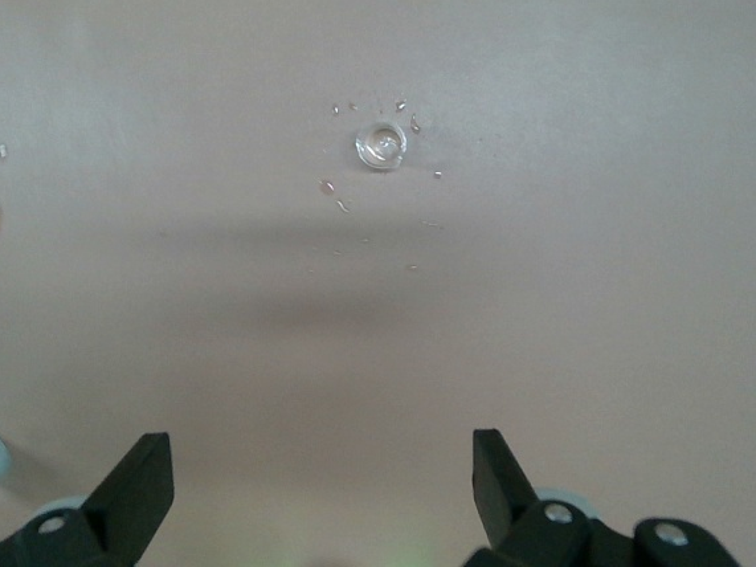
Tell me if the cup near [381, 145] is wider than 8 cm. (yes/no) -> no
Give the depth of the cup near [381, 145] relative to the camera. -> 58.4 cm
